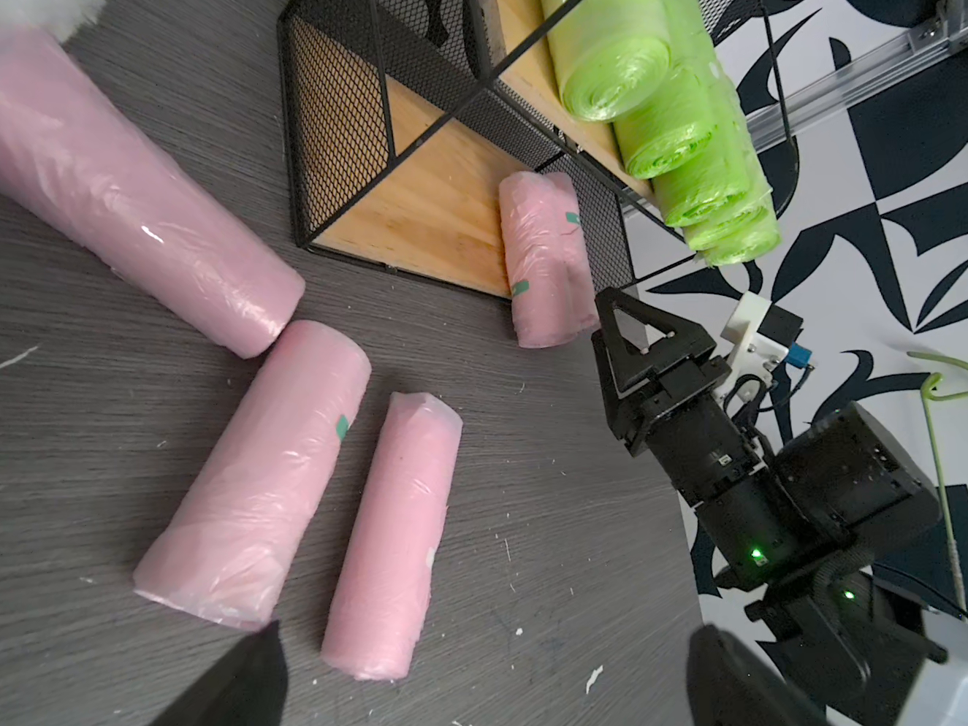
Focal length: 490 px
The pink roll at column 19, row 114 sits 9.0 inches from the gripper's fingertips.
